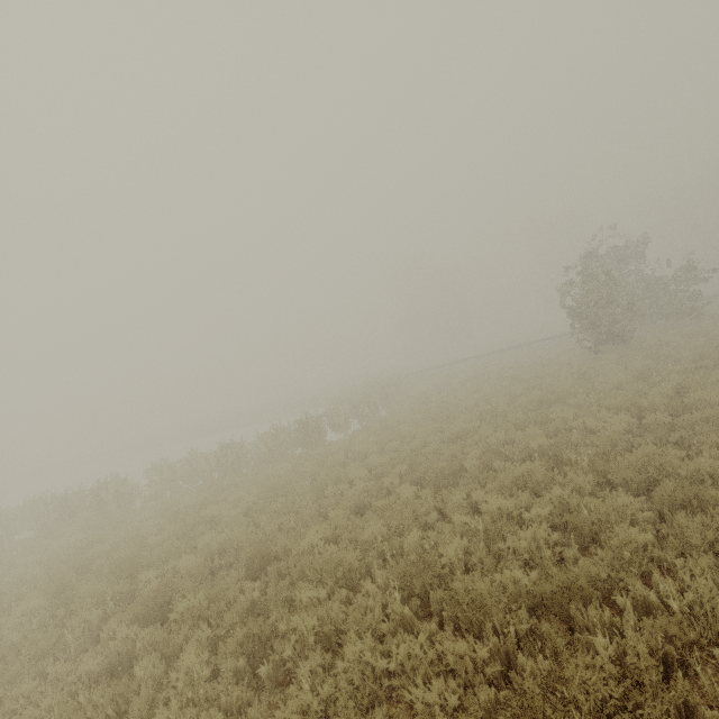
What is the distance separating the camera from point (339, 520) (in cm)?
792

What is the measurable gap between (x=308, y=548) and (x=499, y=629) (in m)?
4.23

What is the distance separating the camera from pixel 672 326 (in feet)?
70.7

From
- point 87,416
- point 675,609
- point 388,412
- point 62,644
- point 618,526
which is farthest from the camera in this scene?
point 87,416

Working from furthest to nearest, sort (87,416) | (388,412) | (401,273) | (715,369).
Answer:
(87,416) → (401,273) → (388,412) → (715,369)

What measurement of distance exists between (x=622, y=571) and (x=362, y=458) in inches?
366

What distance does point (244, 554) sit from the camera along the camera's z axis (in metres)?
7.62

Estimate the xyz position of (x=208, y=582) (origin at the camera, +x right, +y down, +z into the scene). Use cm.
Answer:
(-311, 459, 741)

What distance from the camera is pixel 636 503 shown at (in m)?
6.11

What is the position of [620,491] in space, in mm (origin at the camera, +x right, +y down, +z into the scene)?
(4683, 2367, 6445)

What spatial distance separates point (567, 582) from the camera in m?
4.35

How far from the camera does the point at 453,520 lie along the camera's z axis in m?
6.82

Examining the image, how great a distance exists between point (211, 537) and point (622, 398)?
40.6 feet

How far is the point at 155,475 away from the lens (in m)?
17.7

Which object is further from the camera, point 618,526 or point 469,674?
point 618,526

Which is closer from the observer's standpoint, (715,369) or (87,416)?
(715,369)

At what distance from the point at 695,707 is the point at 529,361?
78.5 feet

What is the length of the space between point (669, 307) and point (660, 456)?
66.7 ft

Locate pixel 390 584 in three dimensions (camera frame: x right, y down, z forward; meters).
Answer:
(0.49, 3.58, 5.71)

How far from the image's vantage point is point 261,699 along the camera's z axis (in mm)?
4410

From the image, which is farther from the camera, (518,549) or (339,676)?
(518,549)
